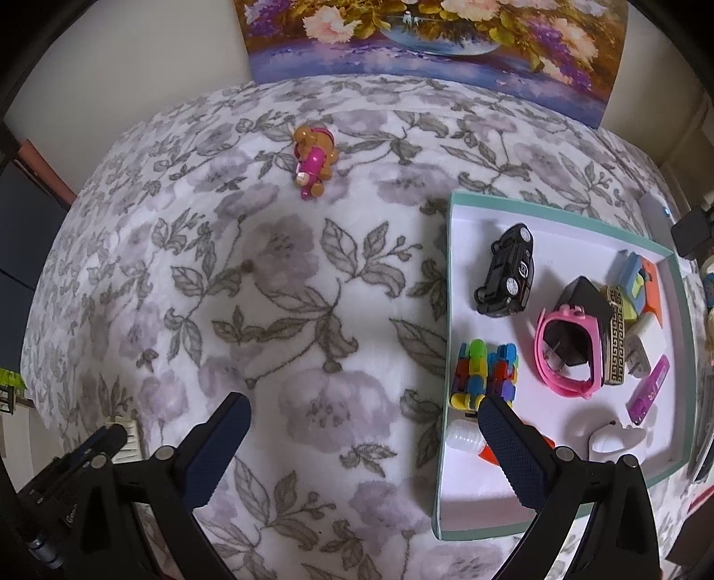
What's the z-distance of pixel (253, 337) from the camera (centimeters)? A rough figure will do. 19 cm
Of the two, pixel (279, 420) and pixel (283, 269), which is closest to the camera? pixel (279, 420)
How far into the scene is pixel (471, 209), counting from the camera (centimeters)? A rough figure will do. 19 cm
I'm trying to figure out if pixel (180, 163) or pixel (327, 301) is closer to the camera. Which? pixel (327, 301)
